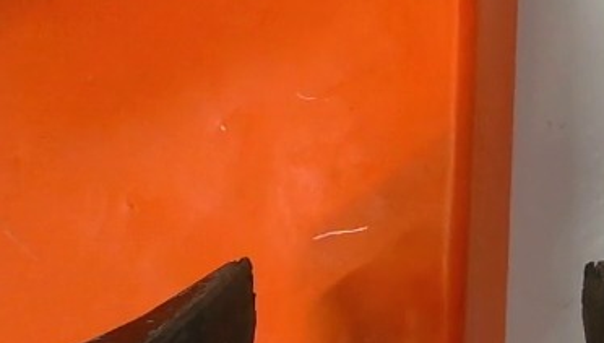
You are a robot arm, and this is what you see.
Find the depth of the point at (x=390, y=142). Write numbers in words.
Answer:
One hundred sixty-five millimetres.
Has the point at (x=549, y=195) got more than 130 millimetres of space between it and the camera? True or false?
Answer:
True.
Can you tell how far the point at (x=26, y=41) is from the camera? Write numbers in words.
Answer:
Two hundred nineteen millimetres.
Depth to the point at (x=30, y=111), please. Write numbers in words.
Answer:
Two hundred sixteen millimetres.
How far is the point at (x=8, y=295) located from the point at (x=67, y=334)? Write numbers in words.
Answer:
Twenty-three millimetres.
